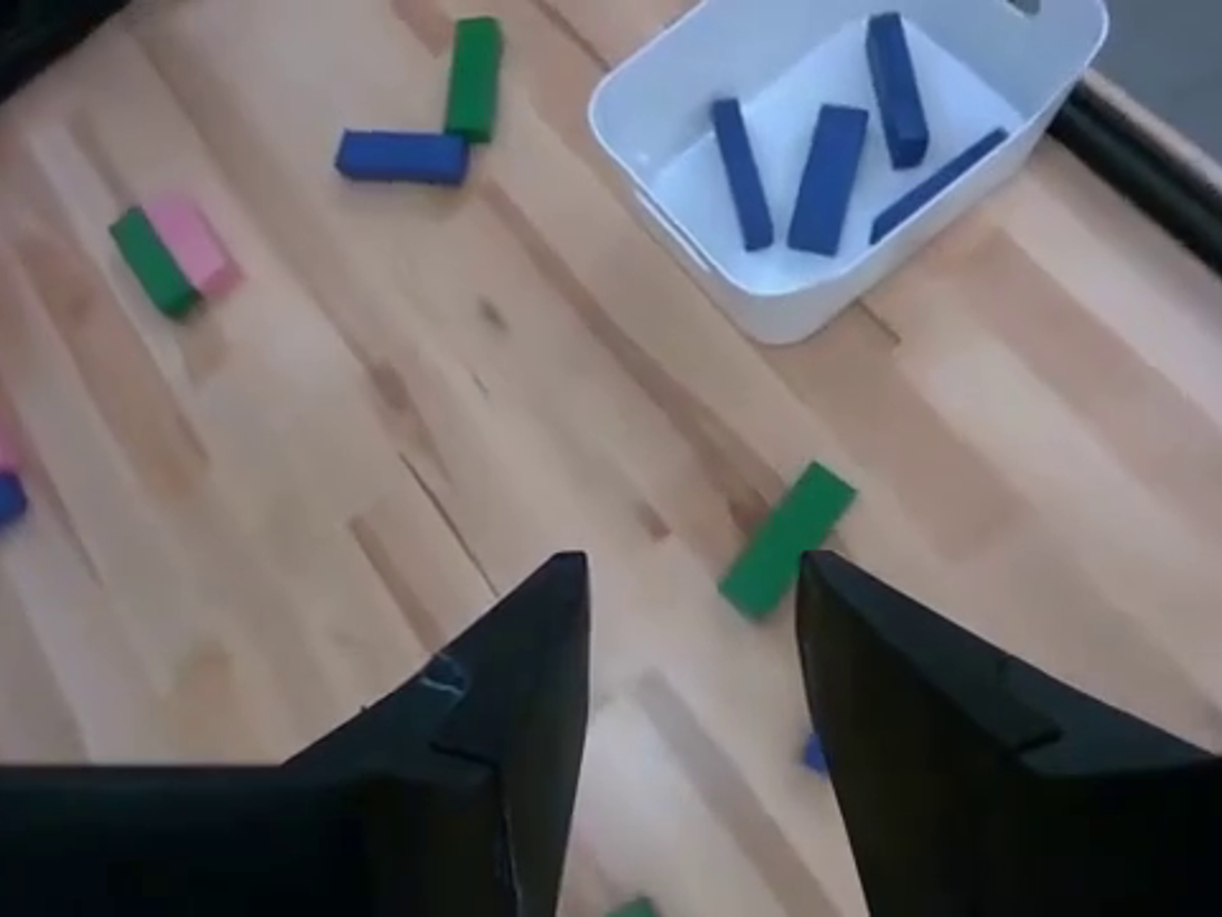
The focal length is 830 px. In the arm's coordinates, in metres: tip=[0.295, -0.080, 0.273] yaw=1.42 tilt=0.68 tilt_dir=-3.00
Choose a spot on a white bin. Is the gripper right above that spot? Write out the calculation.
White bin: at (843, 156)
Spot straight below the gripper: (796, 668)
Error right in the picture ≈ 0.037 m
Error up in the picture ≈ 0.244 m
Picture right, in the arm's axes = (cos(yaw), sin(yaw)) = (cos(1.42), sin(1.42)) = (0.150, 0.989)
Picture up, in the arm's axes = (-sin(yaw), cos(yaw)) = (-0.989, 0.150)
Move = error right * picture right + error up * picture up = 0.037 * (0.150, 0.989) + 0.244 * (-0.989, 0.150) = (-0.236, 0.073) m
New position = tip + move = (0.295, -0.080) + (-0.236, 0.073) = (0.059, -0.007) m
Length of the move = sqrt((-0.236)^2 + 0.073^2) = 0.247 m
Lined up (within 0.02 m)? 0.247 >= 0.02, so no
